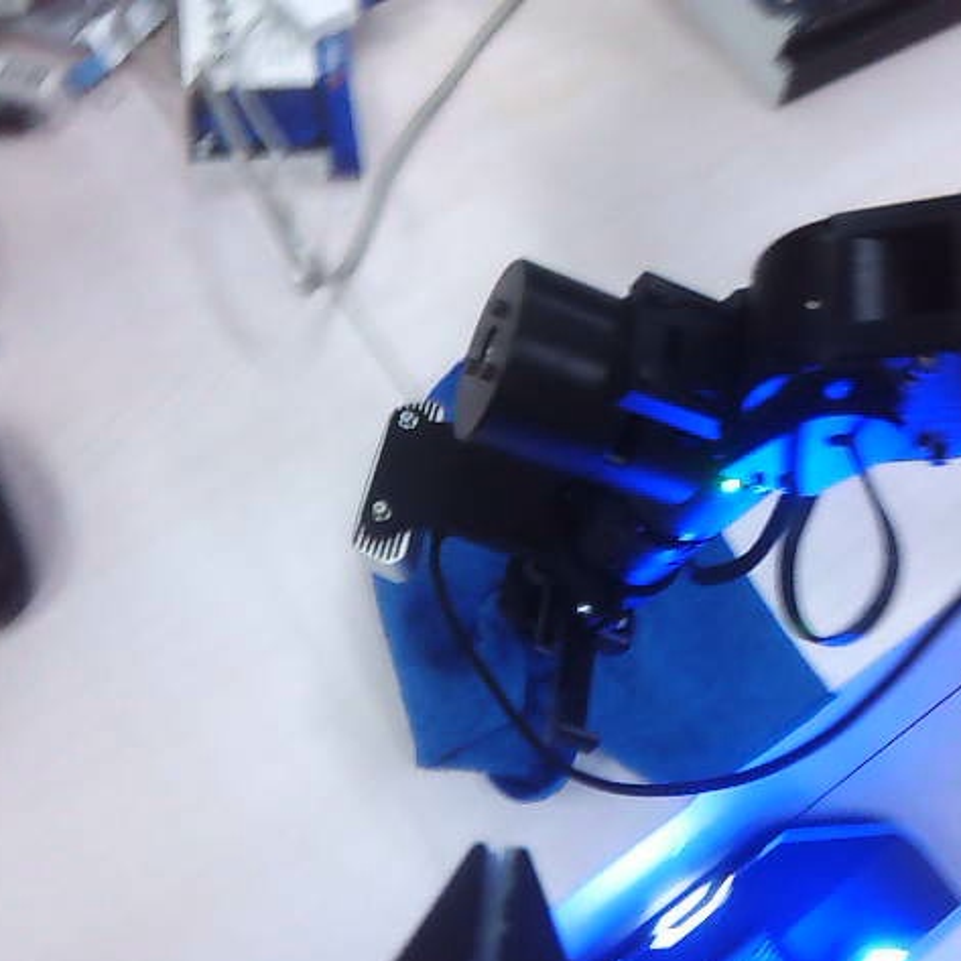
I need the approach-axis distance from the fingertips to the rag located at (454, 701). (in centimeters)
About 25.1 cm.

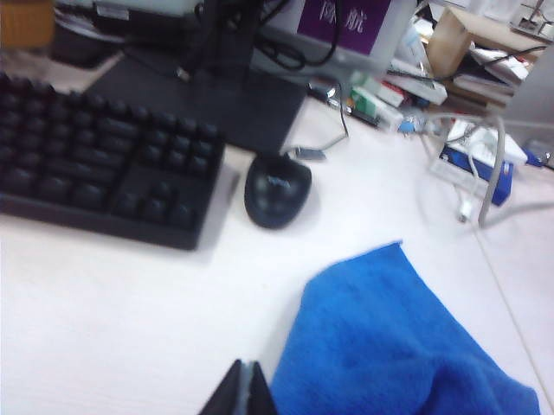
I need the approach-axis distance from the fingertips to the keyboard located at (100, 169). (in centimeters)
About 21.3 cm.

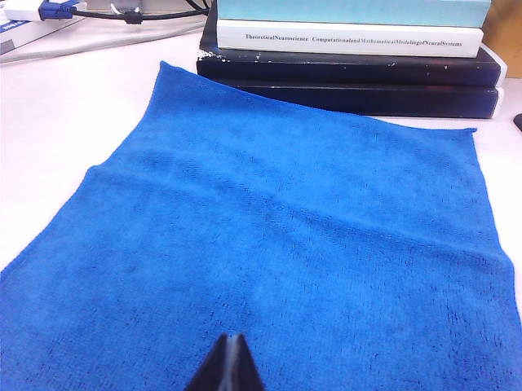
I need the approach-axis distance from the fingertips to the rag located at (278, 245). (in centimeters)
About 13.3 cm.

